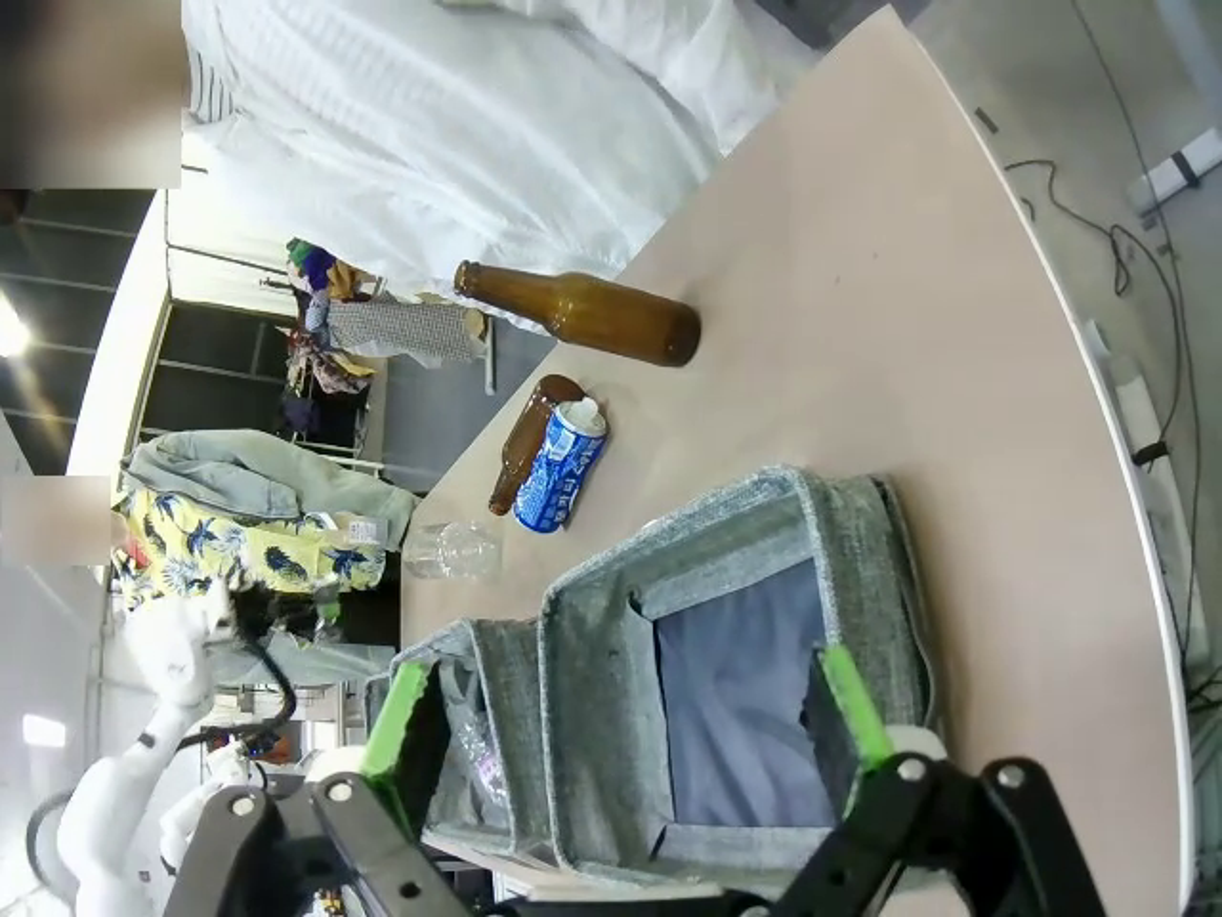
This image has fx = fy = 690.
In the real world, the longest dimension of the blue can is about 14 centimetres.
The blue can is roughly 5 centimetres across.
The blue can @ (575, 438) and the grey basket @ (850, 543) sit about 35 centimetres from each other.
The physical width of the brown bottle @ (596, 314) comes out to 5 centimetres.
In the depth comparison of the brown bottle @ (596, 314) and the grey basket @ (850, 543), the closer one is the grey basket.
